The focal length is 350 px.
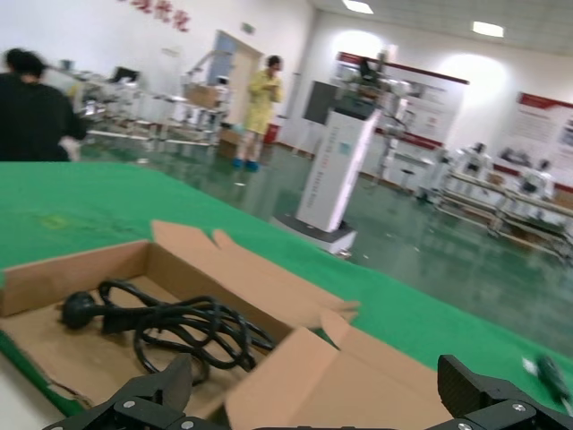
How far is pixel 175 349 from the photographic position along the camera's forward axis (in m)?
0.38

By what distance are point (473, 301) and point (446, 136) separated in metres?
3.98

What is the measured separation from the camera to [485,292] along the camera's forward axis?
314.8 cm

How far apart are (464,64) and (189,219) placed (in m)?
6.53

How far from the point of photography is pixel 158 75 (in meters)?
5.03

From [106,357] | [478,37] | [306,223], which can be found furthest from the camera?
[478,37]

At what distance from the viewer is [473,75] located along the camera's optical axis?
581.4 centimetres

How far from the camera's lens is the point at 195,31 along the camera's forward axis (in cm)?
527.7

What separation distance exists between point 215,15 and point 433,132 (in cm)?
410.2

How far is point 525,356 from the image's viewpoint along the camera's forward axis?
0.59 m

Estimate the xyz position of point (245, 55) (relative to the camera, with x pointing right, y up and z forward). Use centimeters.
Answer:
(-75.6, 286.7, 618.3)

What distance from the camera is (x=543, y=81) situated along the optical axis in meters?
5.48

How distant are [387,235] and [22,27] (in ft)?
14.57

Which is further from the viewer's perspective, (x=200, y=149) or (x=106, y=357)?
(x=200, y=149)

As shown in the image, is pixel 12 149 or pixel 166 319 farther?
pixel 12 149

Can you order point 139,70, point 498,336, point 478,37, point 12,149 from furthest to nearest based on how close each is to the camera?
1. point 478,37
2. point 139,70
3. point 12,149
4. point 498,336

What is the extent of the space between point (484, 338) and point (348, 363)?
15.28 inches

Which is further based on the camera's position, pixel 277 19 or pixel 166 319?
pixel 277 19

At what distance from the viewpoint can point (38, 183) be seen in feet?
2.22

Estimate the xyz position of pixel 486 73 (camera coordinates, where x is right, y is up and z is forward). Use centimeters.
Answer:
(327.7, 236.8, 574.2)

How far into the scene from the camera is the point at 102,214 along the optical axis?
63.7 centimetres

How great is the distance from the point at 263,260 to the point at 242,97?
6.27 meters

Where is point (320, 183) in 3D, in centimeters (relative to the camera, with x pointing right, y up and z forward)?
(23.3, 24.3, 252.7)
